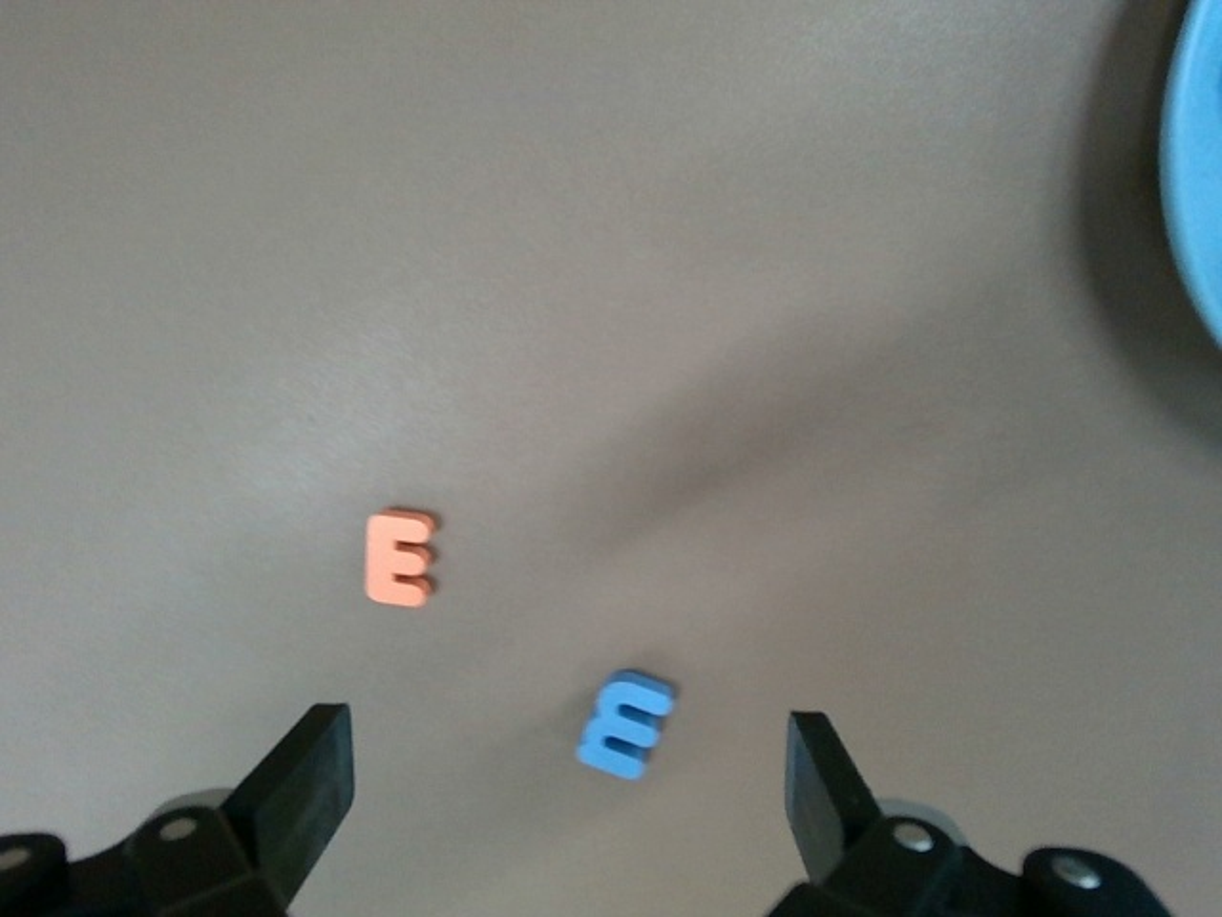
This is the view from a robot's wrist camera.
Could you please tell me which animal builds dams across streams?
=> The beaver
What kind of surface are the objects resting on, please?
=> They are on a plain, smooth, greyish-brown surface.
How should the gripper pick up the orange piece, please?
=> Close the jaws gently on its opposite outer sides, then lift it straight up.
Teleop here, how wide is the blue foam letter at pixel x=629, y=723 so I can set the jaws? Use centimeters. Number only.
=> 2.5
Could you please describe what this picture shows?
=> Two small letter-shaped pieces, one orange and one blue, lie on a plain surface near the black jaws of a gripper, with the curved edge of a light blue object at the upper right.
